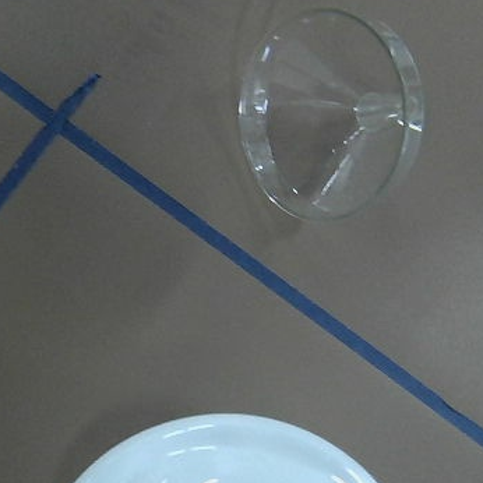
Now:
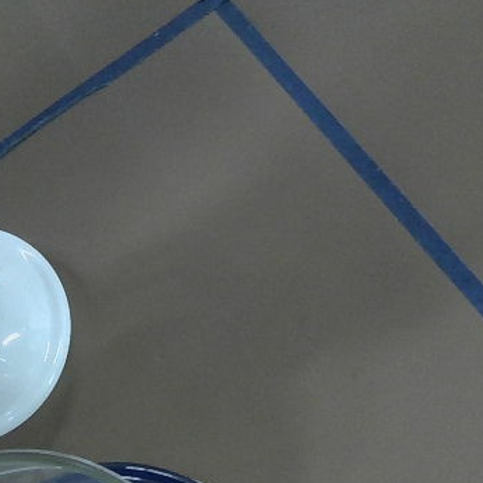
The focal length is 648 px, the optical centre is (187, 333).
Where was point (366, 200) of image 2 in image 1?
[229, 270]
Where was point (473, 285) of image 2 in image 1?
[320, 314]
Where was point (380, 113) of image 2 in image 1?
[219, 199]
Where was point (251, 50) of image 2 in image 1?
[105, 168]
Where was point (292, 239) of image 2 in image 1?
[185, 315]
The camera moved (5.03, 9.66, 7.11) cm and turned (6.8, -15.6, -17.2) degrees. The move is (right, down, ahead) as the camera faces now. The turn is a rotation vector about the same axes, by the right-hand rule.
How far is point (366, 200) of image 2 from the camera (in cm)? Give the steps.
In image 1: (229, 270)
Lens distortion: small
Without the rotation = (229, 270) rotated by (-6.8, 15.6, 17.2) degrees = (417, 389)
Disparity in y = 389 - 200 = 189 px
Pixels from centre = 389 - 333 = 56 px
Depth = (focal length * move down - pixels from centre * move ahead) / disparity = (648 * 9.66 - 56 * 7.11) / 189 = (6259.68 - 398.16) / 189 = 5861.52 / 189 = 31.0 cm
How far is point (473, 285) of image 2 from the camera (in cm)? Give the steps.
In image 1: (320, 314)
Lens distortion: small
Without the rotation = (320, 314) rotated by (-6.8, 15.6, 17.2) degrees = (507, 465)
Disparity in y = 465 - 285 = 180 px
Pixels from centre = 465 - 333 = 132 px
Depth = (focal length * move down - pixels from centre * move ahead) / disparity = (648 * 9.66 - 132 * 7.11) / 180 = (6259.68 - 938.52) / 180 = 5321.16 / 180 = 29.6 cm
